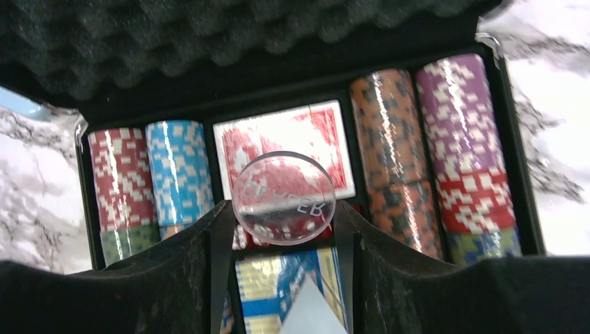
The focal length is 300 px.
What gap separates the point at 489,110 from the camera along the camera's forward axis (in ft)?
0.57

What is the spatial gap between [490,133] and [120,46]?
221 millimetres

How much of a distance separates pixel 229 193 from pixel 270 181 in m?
0.08

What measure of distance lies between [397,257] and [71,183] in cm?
28.5

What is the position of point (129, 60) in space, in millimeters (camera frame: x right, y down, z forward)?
(-103, -67, 185)

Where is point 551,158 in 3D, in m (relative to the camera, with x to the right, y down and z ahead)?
(0.179, -0.007, 0.210)

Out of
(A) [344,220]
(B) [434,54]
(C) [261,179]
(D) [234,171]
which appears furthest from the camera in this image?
(D) [234,171]

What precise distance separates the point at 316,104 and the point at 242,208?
9.7 cm

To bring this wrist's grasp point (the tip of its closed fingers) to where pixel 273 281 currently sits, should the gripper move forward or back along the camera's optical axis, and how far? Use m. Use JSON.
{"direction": "forward", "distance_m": 0.054}

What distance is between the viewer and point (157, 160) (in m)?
0.20

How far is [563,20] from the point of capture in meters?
0.21

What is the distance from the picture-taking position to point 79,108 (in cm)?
21.1

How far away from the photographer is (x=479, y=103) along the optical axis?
0.569 ft

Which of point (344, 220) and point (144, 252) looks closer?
point (144, 252)

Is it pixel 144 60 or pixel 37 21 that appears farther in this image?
pixel 144 60

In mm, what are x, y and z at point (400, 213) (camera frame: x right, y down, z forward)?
(61, 27, 178)

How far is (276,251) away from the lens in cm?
20.6

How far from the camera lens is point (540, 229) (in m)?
0.18

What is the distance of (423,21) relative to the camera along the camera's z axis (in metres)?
0.18

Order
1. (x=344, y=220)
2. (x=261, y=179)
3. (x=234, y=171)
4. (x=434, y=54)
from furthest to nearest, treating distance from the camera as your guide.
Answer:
(x=234, y=171), (x=434, y=54), (x=261, y=179), (x=344, y=220)

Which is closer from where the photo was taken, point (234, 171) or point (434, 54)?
point (434, 54)

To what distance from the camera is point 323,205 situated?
0.473 ft

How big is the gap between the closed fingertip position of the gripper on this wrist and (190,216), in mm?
80

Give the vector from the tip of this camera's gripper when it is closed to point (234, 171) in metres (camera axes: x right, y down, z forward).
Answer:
(-0.038, -0.017, 0.063)

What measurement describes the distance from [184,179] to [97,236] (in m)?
0.08

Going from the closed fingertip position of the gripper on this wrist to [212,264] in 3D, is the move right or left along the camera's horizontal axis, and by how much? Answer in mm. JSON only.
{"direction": "left", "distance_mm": 23}

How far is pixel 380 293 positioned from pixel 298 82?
0.16 meters
